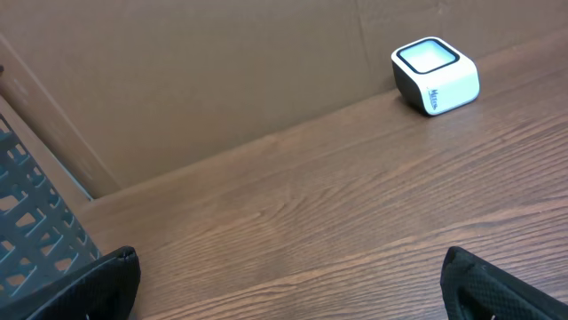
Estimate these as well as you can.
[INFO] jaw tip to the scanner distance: 0.439 m
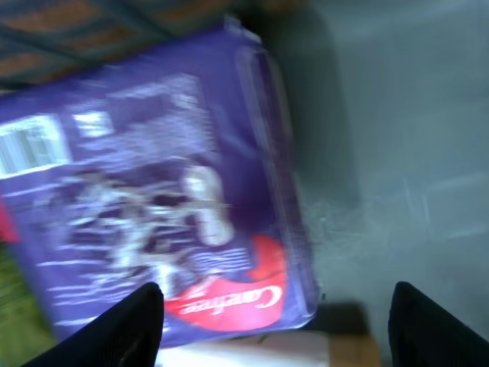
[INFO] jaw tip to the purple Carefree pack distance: 0.061 m
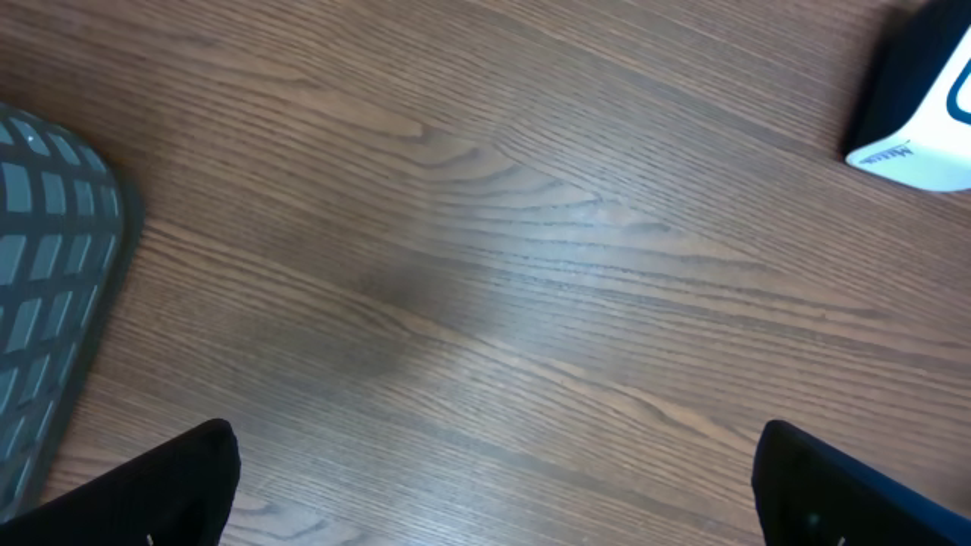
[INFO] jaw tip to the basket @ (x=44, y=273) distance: 0.254 m
